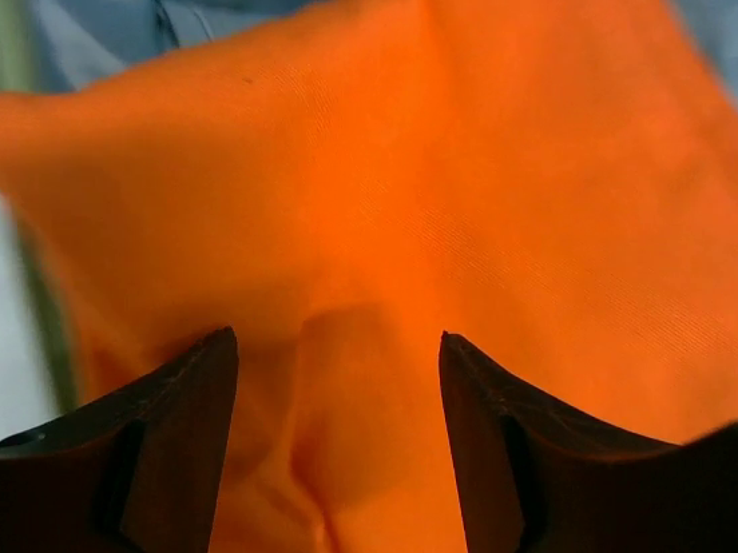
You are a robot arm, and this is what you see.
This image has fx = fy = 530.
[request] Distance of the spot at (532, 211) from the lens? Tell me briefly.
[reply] About 21.1 cm.
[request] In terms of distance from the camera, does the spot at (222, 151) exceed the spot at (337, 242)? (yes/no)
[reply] No.
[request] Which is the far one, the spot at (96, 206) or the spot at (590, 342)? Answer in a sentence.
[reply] That's the spot at (590, 342).
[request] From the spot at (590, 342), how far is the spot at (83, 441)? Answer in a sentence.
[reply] The distance is about 18.0 cm.
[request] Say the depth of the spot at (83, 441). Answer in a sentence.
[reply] That's 7.1 cm.
